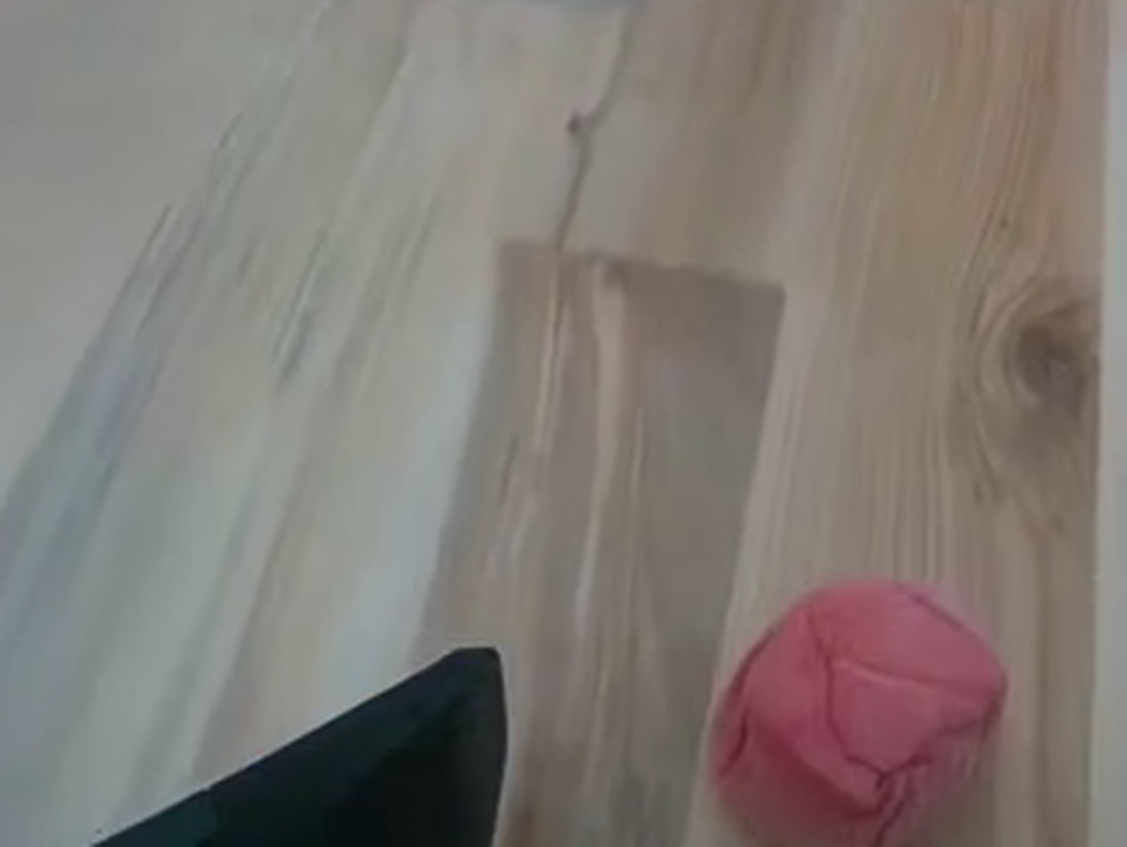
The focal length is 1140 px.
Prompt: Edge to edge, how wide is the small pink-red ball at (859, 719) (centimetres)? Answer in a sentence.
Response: To fit around the small pink-red ball at (859, 719), the fingers should spread 2.3cm.

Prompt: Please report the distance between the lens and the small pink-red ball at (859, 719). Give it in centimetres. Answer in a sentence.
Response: The camera sees the small pink-red ball at (859, 719) at a depth of 10.6cm.

